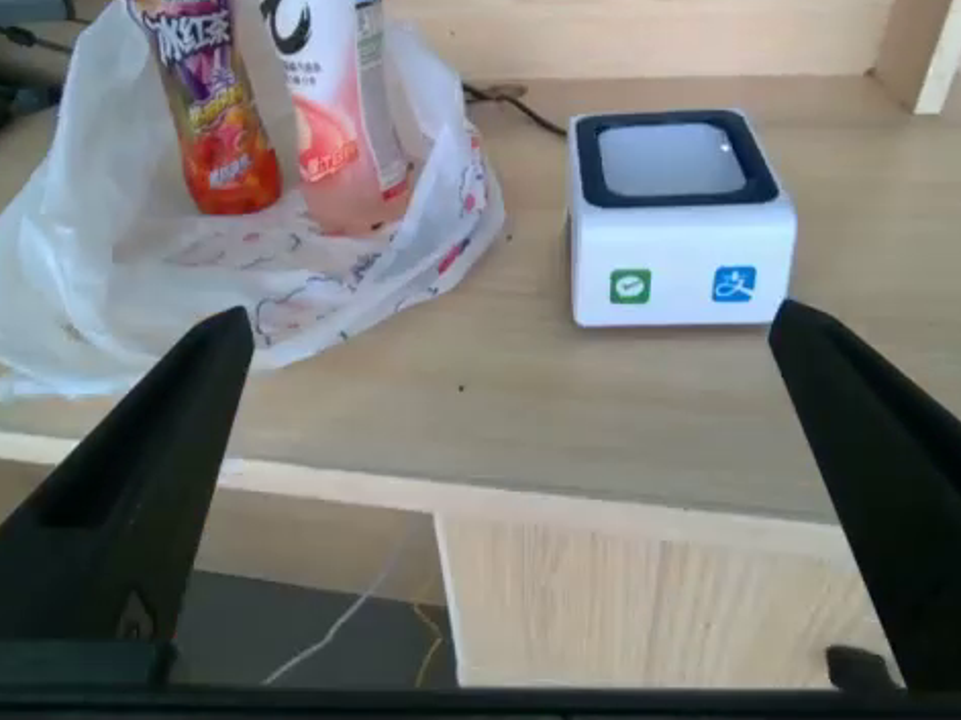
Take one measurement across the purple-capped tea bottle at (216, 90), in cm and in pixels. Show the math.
Actual size ~ 5.0 cm
Endpoints: (171, 105), (248, 80)
Apparent size = sqrt((248 - 171)**2 + (105 - 80)**2) = 81 px
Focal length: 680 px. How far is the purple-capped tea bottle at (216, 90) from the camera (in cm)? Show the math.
Distance from the camera = focal length * actual size / apparent size = 680 * 5.0 / 81 = 42.0 cm
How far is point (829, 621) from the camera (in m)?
0.29
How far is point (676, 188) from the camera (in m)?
0.32
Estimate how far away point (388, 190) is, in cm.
41.6
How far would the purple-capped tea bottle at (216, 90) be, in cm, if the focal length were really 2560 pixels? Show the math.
Distance from the camera = focal length * actual size / apparent size = 2560 * 5.0 / 81 = 158.0 cm
